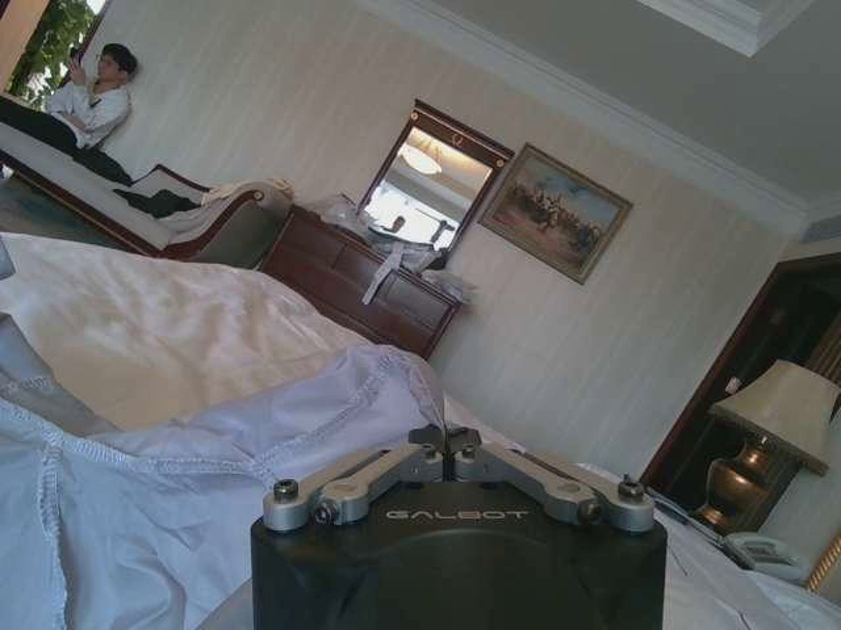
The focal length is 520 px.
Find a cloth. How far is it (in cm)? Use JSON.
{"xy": [103, 110], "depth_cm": 353.5}
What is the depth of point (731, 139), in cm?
302.3
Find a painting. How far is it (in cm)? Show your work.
Pixel: (561, 217)
Opposite edges: (504, 182), (608, 244)
Size in pixels = sqrt((608 - 504)^2 + (244 - 182)^2) = 121 px
Physical size ≈ 79.4 cm
Distance = focal length * physical size / size in pixels = 520 * 79.4 / 121 = 341.2 cm
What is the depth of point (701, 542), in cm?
124.4
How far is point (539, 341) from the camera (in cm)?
342.6
